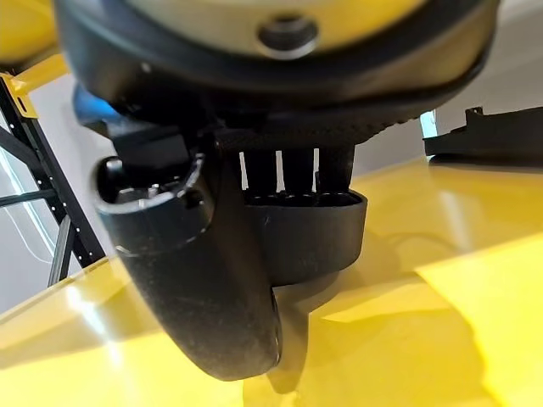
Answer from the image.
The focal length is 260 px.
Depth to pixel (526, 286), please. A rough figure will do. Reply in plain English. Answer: It's 9 centimeters away.
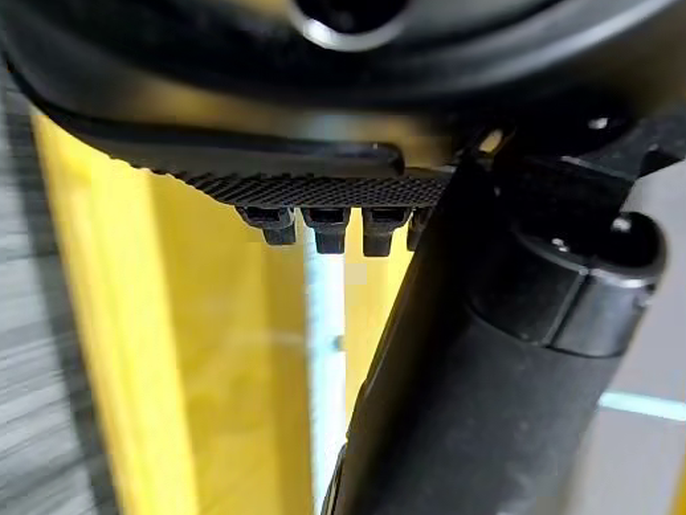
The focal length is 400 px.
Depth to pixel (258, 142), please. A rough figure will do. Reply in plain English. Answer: It's 6 centimeters away.
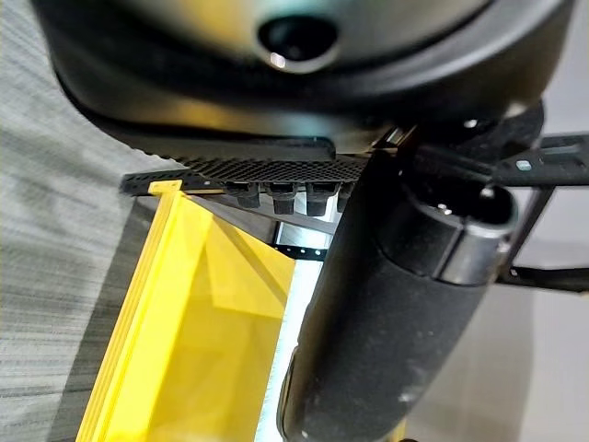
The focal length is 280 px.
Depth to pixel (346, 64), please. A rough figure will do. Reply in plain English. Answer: It's 5 centimeters away.
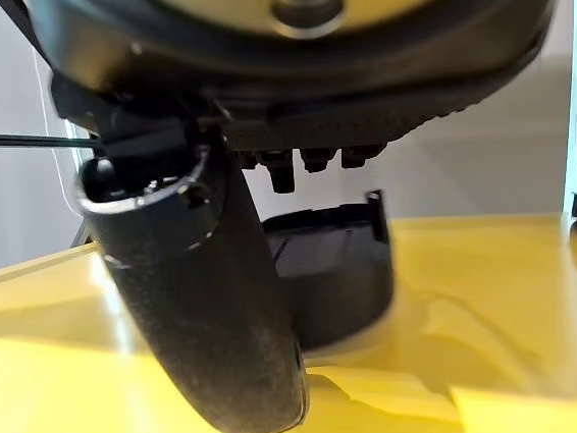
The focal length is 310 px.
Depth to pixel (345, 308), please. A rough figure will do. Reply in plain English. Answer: It's 15 centimeters away.
